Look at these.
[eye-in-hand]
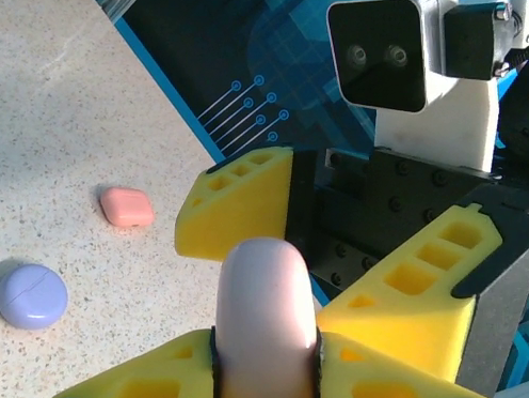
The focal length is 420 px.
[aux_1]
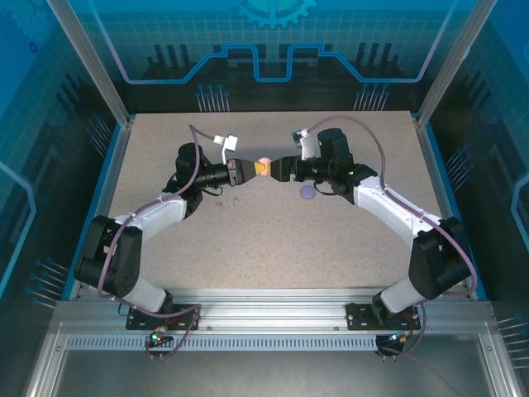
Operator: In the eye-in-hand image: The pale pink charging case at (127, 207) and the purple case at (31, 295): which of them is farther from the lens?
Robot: pale pink charging case
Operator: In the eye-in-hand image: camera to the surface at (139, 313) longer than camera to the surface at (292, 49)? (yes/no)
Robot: no
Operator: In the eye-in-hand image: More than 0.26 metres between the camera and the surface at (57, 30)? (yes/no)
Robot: yes
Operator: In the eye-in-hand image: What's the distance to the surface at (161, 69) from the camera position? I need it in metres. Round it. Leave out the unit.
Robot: 0.77
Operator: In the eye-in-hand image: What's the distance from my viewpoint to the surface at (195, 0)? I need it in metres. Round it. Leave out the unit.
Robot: 0.72
